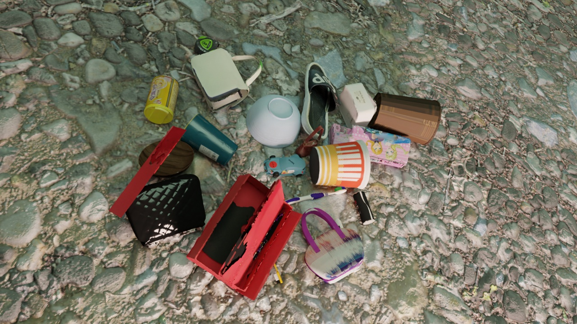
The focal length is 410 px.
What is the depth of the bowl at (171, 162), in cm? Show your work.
Edges: (138, 159), (193, 158)
Physical size across the view ≈ 12.4 cm
Apparent size = sqrt((193 - 138)^2 + (159 - 158)^2) = 55 px
Depth = focal length * physical size / apparent size = 410 * 12.4 / 55 = 92.4 cm
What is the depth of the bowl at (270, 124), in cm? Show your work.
Edges: (245, 121), (300, 121)
Physical size across the view ≈ 14.2 cm
Apparent size = 300 - 245 = 55 px
Depth = focal length * physical size / apparent size = 410 * 14.2 / 55 = 105.9 cm
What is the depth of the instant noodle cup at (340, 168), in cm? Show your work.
Edges: (309, 165), (370, 165)
Physical size across the view ≈ 15.2 cm
Apparent size = 370 - 309 = 61 px
Depth = focal length * physical size / apparent size = 410 * 15.2 / 61 = 102.2 cm
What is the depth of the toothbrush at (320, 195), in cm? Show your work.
Edges: (286, 202), (346, 189)
Physical size across the view ≈ 15.3 cm
Apparent size = sqrt((346 - 286)^2 + (202 - 189)^2) = 61 px
Depth = focal length * physical size / apparent size = 410 * 15.3 / 61 = 102.8 cm
